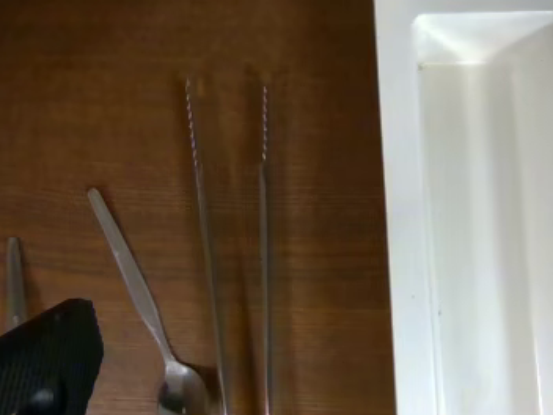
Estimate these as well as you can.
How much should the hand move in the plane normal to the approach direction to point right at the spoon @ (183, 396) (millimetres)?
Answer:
left: 81 mm and down: 155 mm
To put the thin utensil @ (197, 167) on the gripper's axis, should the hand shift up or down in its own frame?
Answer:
down
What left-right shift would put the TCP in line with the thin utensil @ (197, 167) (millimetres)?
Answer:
left: 78 mm
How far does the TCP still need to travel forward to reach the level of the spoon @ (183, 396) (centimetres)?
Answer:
10.3 cm
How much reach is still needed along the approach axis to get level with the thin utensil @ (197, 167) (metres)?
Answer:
0.168 m
